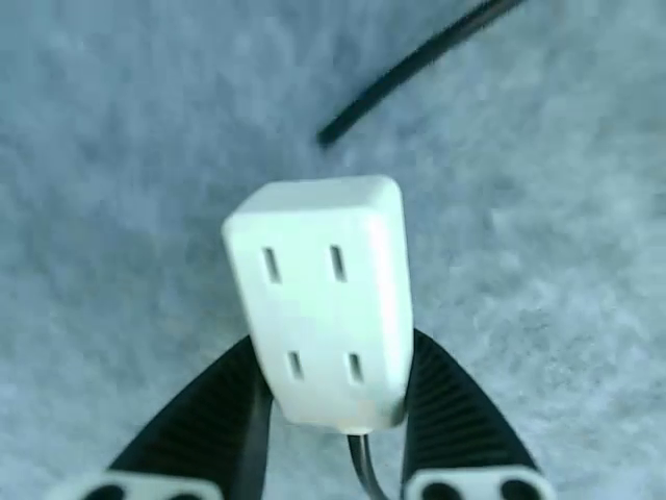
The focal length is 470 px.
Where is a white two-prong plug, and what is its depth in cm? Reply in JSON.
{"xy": [317, 247], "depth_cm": 8.7}
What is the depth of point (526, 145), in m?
0.11
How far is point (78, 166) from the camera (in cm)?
11.3
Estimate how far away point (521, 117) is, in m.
0.11
